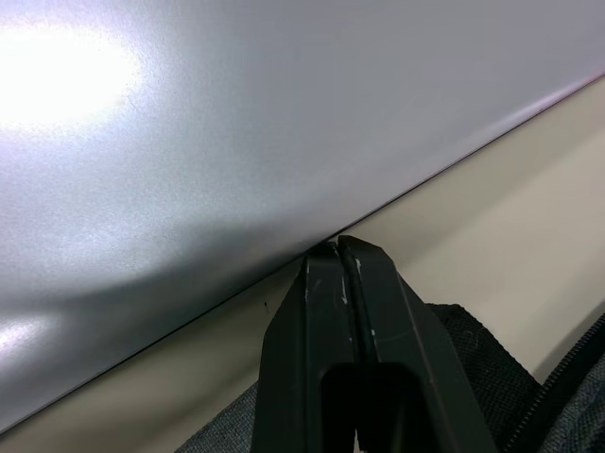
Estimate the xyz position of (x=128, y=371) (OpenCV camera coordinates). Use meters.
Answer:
(-0.040, 0.034, 0.084)

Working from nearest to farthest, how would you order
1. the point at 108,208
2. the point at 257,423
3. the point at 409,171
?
the point at 257,423, the point at 108,208, the point at 409,171

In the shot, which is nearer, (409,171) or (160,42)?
(160,42)

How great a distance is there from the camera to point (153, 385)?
0.09 meters

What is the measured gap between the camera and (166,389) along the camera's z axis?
85 millimetres

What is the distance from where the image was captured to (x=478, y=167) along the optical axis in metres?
0.12

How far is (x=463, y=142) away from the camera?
0.11 meters

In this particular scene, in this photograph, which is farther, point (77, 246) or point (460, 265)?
point (460, 265)

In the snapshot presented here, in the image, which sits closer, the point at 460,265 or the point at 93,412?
the point at 93,412

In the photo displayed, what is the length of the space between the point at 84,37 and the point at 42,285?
0.05 metres

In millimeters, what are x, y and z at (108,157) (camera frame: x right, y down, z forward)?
(-39, -13, 73)

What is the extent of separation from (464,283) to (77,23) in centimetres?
11.4

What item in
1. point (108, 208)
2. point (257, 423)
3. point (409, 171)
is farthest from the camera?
point (409, 171)

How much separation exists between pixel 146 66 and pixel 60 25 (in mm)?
15

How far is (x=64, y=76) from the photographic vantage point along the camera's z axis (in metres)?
0.07

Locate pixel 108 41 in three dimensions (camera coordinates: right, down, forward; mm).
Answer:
(-37, -34, 69)

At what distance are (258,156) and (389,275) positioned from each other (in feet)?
0.12

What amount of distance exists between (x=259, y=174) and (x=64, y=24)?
0.04 meters

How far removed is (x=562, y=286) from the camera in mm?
123

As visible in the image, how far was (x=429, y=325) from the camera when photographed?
0.07m

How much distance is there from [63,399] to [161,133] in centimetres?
6.1

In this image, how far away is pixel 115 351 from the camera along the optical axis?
0.08 meters

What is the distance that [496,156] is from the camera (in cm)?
12.5
